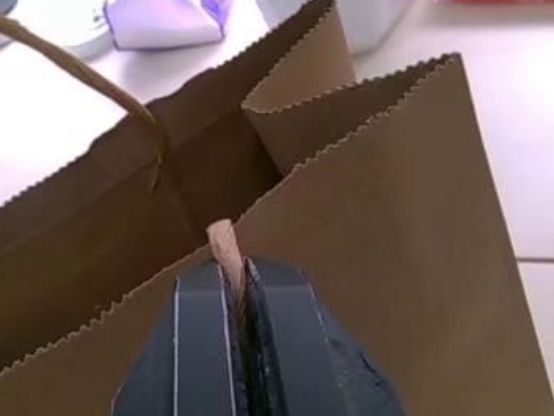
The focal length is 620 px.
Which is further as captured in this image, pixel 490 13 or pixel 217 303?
pixel 490 13

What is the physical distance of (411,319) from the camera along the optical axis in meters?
0.132

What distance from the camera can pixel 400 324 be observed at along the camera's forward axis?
0.131m

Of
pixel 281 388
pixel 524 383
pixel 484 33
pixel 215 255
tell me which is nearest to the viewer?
pixel 281 388

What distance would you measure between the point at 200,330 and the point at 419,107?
65 millimetres

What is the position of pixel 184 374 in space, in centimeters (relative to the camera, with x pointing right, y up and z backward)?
(-1.0, -1.9, -6.8)

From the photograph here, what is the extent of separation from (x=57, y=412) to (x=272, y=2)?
336 millimetres

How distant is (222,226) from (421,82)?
46 mm

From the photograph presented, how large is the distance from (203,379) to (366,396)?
0.018 m

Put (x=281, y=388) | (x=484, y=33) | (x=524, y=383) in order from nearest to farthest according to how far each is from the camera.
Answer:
(x=281, y=388) → (x=524, y=383) → (x=484, y=33)

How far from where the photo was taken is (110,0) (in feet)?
1.600

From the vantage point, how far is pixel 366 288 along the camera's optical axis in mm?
125

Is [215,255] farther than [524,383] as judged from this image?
No

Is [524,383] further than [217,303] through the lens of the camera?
Yes

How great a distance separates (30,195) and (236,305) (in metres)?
0.145

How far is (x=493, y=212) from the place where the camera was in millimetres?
136

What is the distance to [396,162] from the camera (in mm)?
118

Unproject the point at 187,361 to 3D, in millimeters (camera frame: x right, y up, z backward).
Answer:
(-10, -18, -70)

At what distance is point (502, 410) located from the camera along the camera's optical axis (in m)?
0.158

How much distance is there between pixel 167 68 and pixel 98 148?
28.6 cm

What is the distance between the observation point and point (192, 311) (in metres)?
0.079

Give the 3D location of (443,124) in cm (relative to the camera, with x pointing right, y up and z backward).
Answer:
(3.1, 1.6, -12.2)

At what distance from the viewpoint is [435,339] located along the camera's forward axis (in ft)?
0.448
